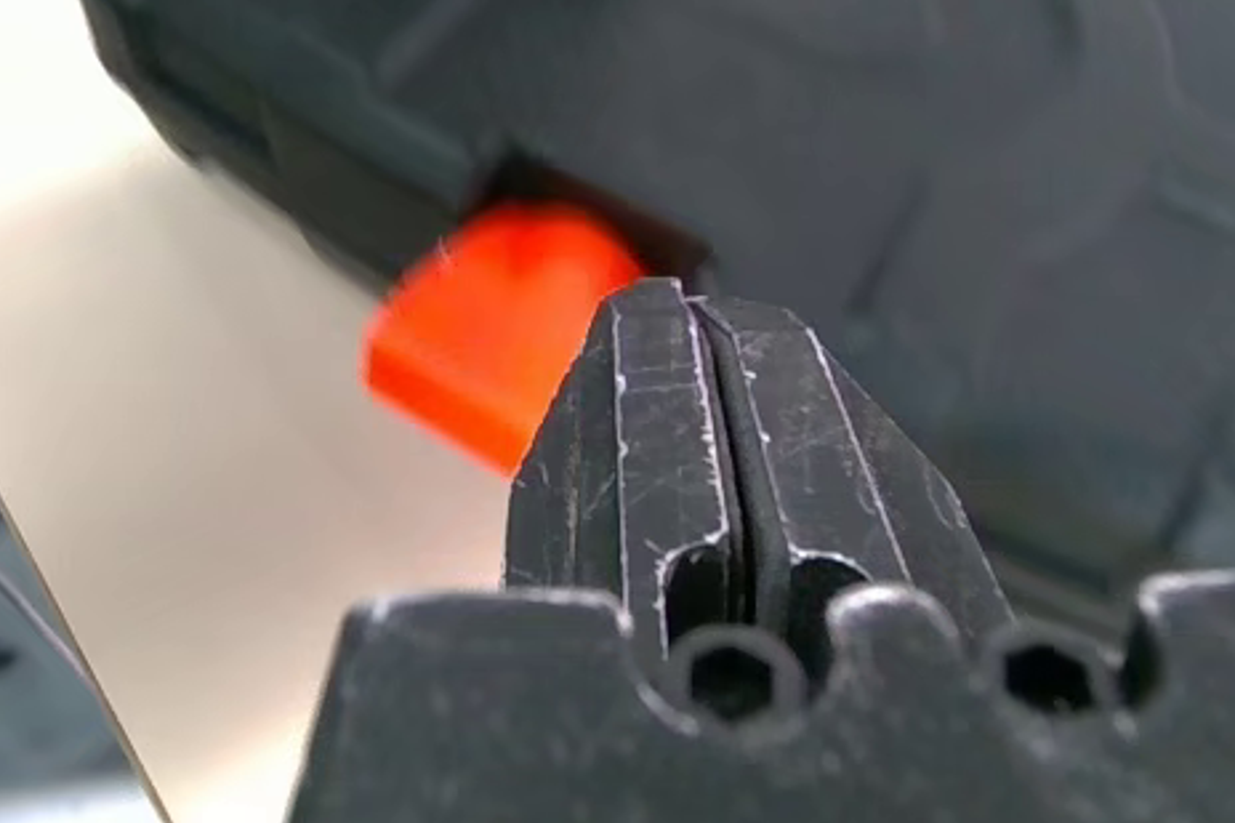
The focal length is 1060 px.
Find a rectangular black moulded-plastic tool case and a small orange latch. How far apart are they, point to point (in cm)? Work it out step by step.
Rectangular black moulded-plastic tool case: at (1092, 174), depth ≈ 15.7 cm
Small orange latch: at (477, 336), depth ≈ 14.0 cm
Difference in the image plane ≈ 9.2 cm
Depth difference = 15.7 - 14.0 = 1.7 cm
Total distance = √(difference in the image plane² + depth difference²) = √(9.2² + 1.7²) = 9.4 cm
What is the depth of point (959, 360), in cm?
14.1
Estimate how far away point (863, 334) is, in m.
0.141
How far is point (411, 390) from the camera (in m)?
0.142
